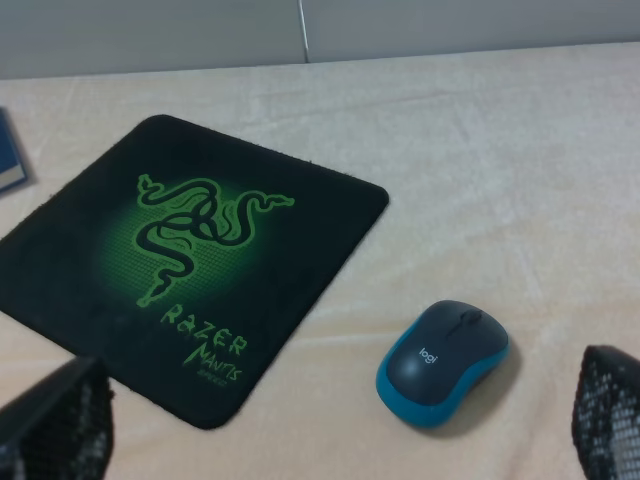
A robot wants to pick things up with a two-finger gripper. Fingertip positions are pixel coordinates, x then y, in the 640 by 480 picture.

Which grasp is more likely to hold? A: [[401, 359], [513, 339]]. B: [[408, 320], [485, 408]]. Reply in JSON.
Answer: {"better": "B", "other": "finger_hits_object"}

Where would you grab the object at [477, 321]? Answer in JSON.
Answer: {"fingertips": [[394, 335], [494, 402]]}

